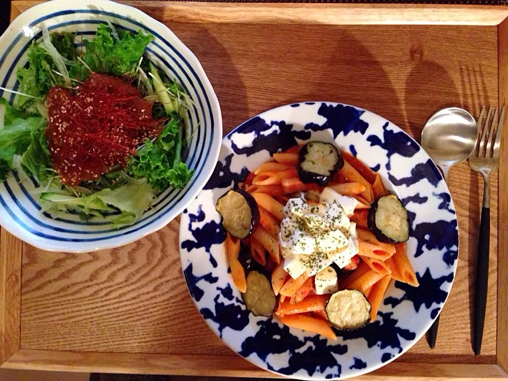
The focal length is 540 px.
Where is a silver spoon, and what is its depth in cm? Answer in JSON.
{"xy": [449, 152], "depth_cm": 44.2}
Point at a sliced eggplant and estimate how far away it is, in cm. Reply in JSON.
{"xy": [238, 212], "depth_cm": 41.1}
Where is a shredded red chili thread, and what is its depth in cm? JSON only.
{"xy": [96, 127], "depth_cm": 39.5}
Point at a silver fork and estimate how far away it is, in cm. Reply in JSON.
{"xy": [483, 166], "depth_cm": 44.1}
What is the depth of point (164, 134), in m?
0.383
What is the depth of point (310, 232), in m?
0.406
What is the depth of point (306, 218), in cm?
40.4
